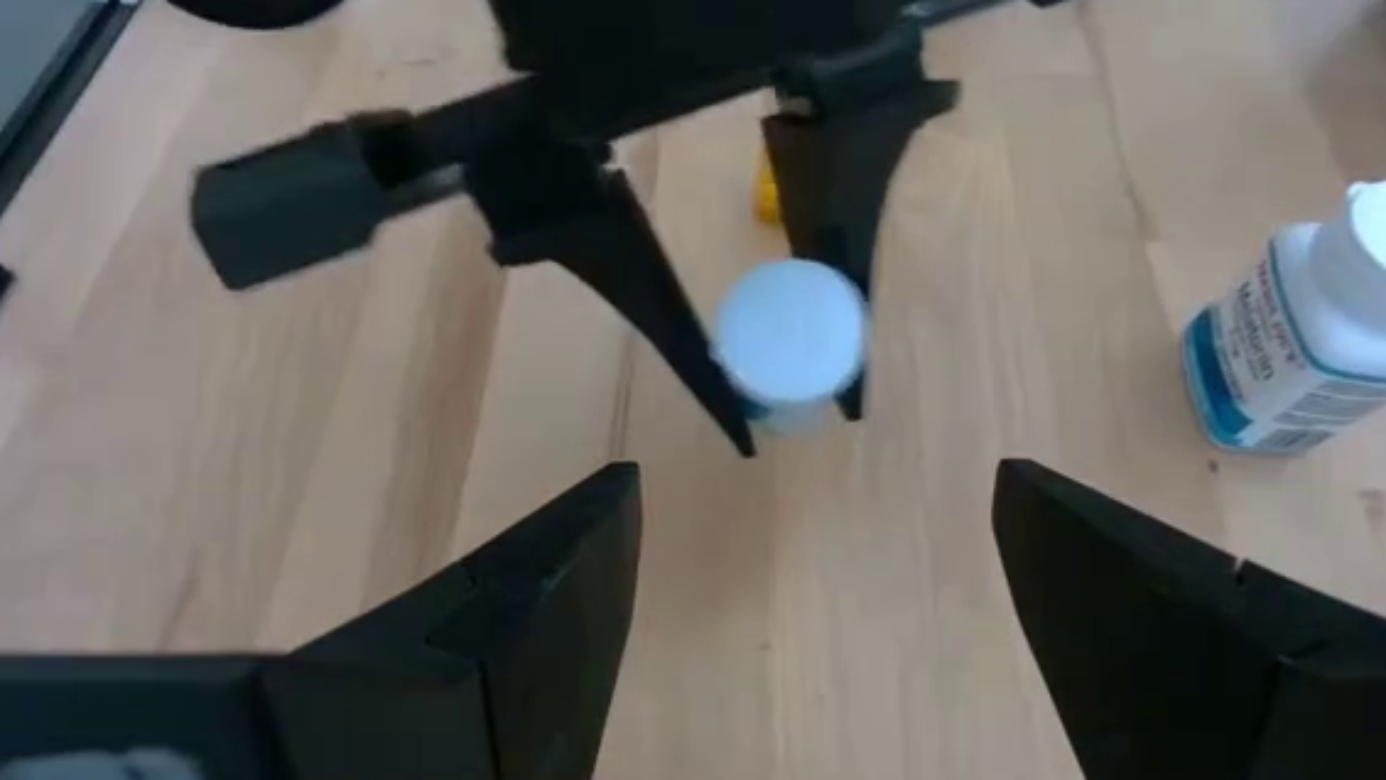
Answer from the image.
Input: If the arm must approach the small white-capped bottle @ [1320, 339] from the side without crossing over the white cap @ [793, 310] in the image, should it come from the right or left? Return JSON.
Output: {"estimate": "right"}
Input: Mirror this picture across its horizontal midline: is the small white-capped bottle @ [1320, 339] now left or right of centre? Return JSON.
Output: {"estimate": "right"}
Input: Would the white cap @ [793, 310] take up more of the picture if it were relocated to the small white-capped bottle @ [1320, 339]'s position? Return JSON.
Output: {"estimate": "no"}
Input: Suppose a sound pulse were emitted from the camera. Which would it hit later, the white cap @ [793, 310] or the small white-capped bottle @ [1320, 339]? Return JSON.
Output: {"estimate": "the small white-capped bottle"}
